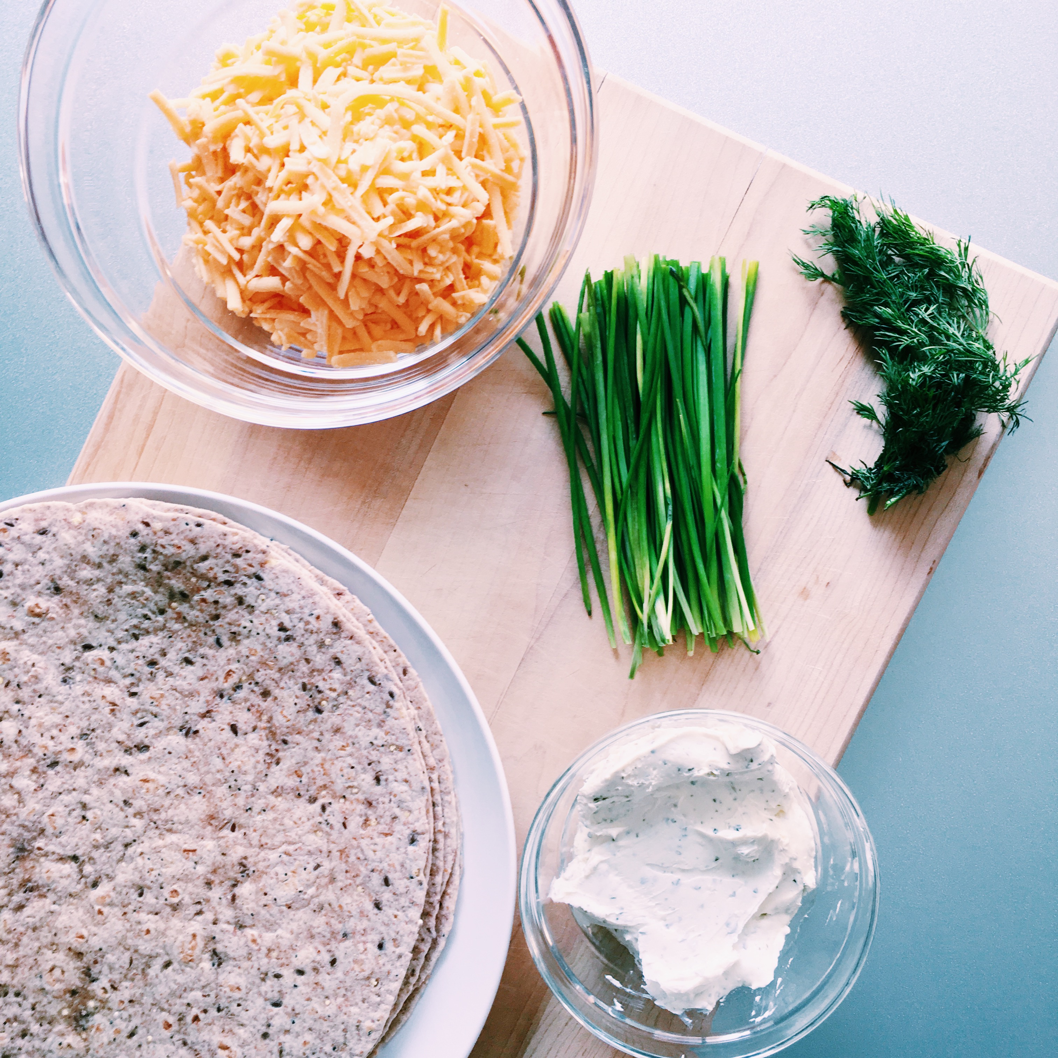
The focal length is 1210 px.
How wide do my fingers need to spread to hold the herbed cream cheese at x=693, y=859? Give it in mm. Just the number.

100

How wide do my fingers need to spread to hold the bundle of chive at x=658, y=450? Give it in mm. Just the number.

69

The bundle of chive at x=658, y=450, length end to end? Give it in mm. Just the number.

160

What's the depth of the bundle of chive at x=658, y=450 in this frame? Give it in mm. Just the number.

488

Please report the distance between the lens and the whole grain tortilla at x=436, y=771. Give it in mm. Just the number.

456

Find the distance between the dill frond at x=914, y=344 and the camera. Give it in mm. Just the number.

474

